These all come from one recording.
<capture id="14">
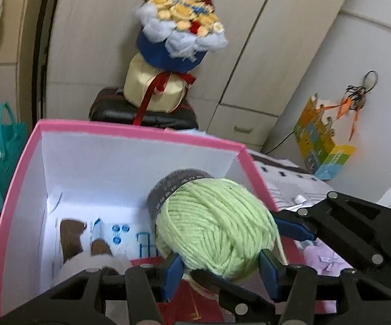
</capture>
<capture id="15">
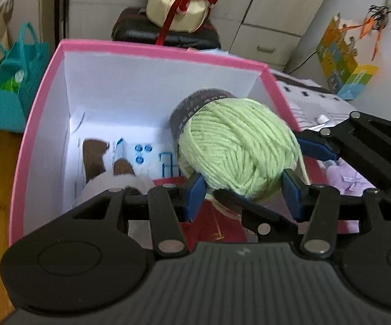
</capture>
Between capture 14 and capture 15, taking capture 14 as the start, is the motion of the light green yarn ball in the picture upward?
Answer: yes
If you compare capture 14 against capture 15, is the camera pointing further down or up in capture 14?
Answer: up
